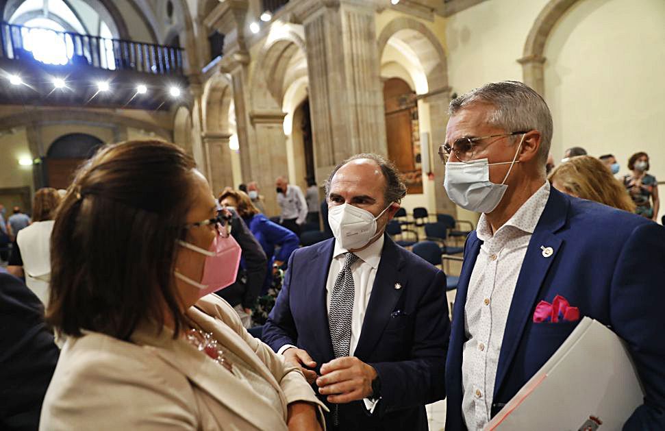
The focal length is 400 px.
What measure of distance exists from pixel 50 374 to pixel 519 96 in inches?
69.1

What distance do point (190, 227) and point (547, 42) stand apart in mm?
9104

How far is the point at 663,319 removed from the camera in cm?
96

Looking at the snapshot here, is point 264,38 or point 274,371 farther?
point 264,38

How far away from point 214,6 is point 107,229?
14644 mm

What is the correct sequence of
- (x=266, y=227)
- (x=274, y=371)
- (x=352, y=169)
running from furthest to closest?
(x=266, y=227)
(x=352, y=169)
(x=274, y=371)

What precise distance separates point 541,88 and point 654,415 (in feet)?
27.8

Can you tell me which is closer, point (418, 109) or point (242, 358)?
point (242, 358)

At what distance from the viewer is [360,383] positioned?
126cm

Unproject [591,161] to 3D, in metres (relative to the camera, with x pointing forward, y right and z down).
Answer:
(2.11, 1.36, -0.28)

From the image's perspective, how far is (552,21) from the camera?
25.6 feet

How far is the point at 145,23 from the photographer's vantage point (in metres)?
16.9

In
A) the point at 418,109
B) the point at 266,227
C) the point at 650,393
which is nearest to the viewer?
the point at 650,393

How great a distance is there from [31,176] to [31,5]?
1048cm

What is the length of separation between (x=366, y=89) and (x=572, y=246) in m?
7.27

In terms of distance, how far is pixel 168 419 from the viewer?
29.8 inches

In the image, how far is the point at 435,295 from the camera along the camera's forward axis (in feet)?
5.21

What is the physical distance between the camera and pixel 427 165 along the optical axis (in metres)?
10.4

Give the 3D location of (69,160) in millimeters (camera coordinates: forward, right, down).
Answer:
(15742, -10271, -2140)

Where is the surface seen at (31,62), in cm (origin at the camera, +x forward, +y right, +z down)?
(1211, -905, -461)

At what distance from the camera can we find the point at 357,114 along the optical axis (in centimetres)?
786

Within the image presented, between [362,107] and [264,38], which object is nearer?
[362,107]

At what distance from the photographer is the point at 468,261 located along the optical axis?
4.81 feet
